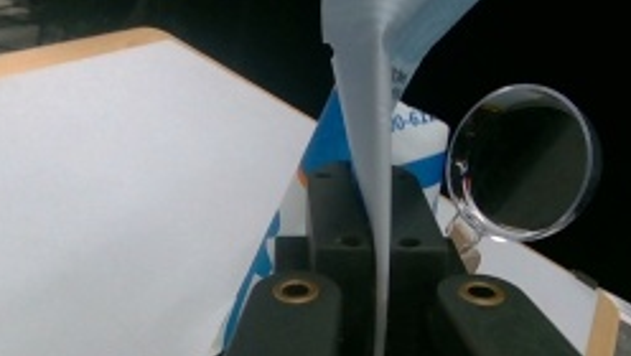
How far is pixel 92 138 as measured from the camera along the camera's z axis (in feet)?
1.437

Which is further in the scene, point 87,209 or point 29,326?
point 87,209

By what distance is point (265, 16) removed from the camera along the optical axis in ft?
4.672

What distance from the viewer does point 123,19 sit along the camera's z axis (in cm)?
174.4

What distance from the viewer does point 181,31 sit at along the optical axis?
1.610 metres

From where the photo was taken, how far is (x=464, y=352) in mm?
66

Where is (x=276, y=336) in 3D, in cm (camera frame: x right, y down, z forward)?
(-0.5, 2.0, 6.7)

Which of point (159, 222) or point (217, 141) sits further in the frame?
point (217, 141)

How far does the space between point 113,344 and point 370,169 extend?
0.815 ft

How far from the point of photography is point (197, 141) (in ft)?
1.571

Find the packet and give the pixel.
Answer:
[395, 31]

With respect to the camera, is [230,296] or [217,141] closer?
[230,296]

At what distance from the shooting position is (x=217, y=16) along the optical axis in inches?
59.67

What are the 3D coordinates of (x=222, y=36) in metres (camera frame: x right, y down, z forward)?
(-0.250, -0.379, 1.528)

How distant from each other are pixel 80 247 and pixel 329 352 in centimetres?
31.7

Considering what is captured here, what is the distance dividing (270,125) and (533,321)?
1.573 feet

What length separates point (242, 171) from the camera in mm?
462

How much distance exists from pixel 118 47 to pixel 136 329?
36.2 cm
